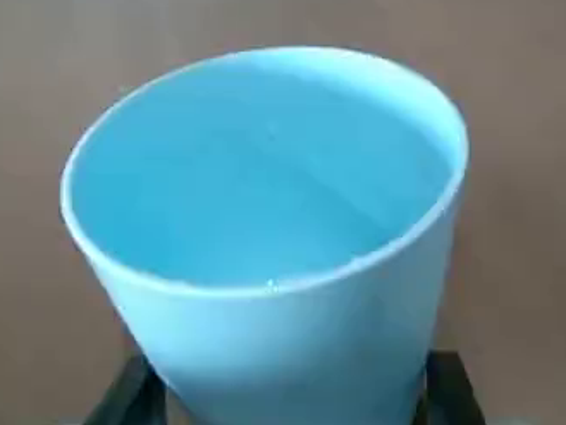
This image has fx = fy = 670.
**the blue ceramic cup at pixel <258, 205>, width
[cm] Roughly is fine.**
7 centimetres.

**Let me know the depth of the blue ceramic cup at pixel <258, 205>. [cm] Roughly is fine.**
17 centimetres.

